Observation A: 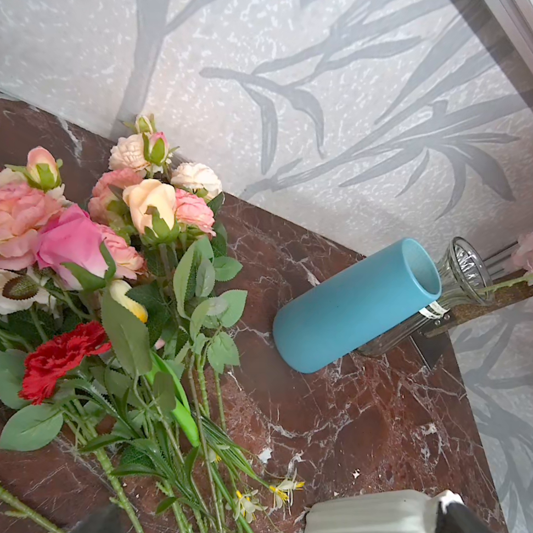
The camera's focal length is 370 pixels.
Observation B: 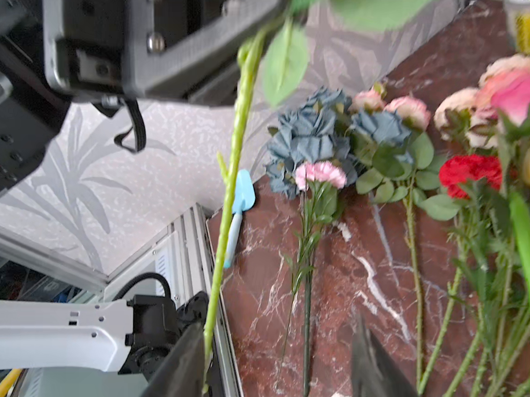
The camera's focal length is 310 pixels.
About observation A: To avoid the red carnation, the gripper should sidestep right.
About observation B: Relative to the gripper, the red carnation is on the right.
